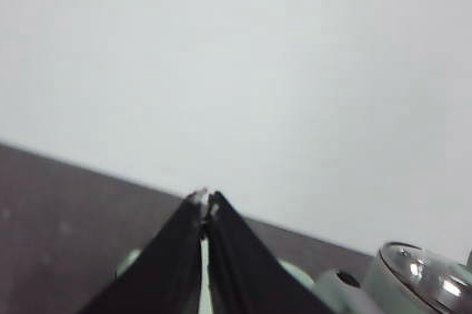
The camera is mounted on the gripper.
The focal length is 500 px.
Question: how much sideways and how much vertical for the gripper to target the lid near (458, 283)
Reply in plain English.
Answer: Adjust 21.3 cm to the right and 23.4 cm down.

Question: Would moving the gripper 54 cm in its pointing direction leave it still before the lid near (458, 283)? True or false?
Answer: False

